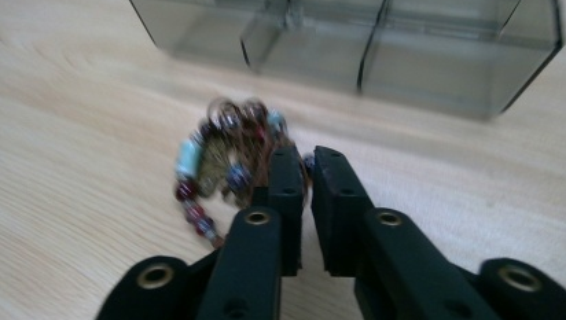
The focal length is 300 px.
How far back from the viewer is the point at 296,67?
0.548 ft

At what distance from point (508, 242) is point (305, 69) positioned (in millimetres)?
121

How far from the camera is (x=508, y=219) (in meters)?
0.11

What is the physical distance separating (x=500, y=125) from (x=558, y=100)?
3.1cm

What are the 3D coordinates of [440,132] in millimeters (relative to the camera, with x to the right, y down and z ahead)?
(72, -13, 136)

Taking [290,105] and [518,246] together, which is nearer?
[518,246]

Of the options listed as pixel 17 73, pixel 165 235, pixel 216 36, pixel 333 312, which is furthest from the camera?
pixel 17 73

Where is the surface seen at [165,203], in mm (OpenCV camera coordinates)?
(-52, 19, 131)

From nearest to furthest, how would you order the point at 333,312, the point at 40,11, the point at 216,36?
the point at 333,312 → the point at 216,36 → the point at 40,11

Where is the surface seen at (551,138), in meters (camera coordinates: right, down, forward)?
(0.116, -0.009, 0.129)

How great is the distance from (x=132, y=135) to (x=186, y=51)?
0.06 meters

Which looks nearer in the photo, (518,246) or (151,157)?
(518,246)

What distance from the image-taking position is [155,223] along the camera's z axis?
12.6 cm

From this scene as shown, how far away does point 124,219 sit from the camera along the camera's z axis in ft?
0.42

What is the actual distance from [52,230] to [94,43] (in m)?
0.13

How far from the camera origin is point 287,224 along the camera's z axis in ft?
0.26

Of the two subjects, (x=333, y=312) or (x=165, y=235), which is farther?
(x=165, y=235)

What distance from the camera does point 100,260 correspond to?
120mm

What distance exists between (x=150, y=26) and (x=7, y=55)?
0.418ft

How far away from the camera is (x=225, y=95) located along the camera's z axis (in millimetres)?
162

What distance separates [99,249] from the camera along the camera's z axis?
0.12 metres

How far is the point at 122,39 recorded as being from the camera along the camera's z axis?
0.20 meters

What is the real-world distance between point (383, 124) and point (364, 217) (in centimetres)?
8.0
